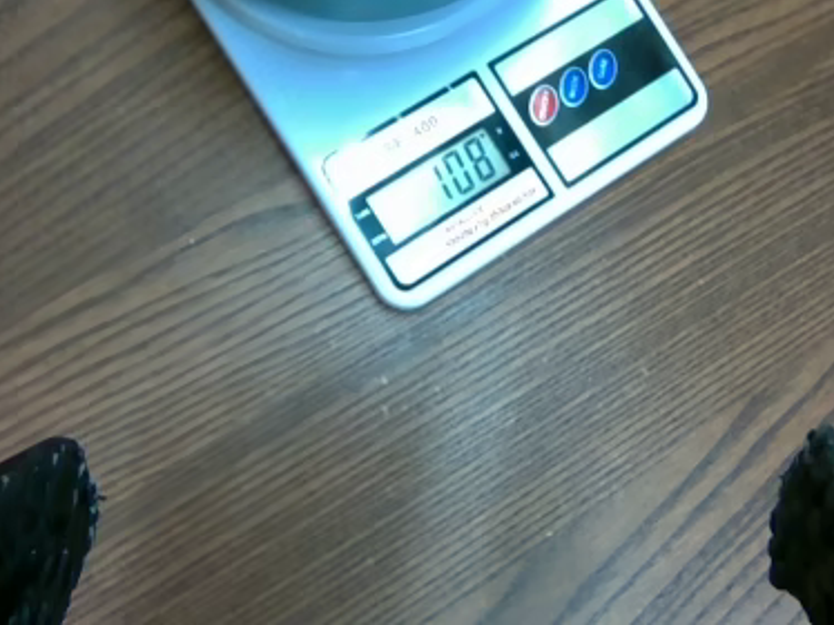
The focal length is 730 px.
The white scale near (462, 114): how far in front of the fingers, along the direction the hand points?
18.8 cm
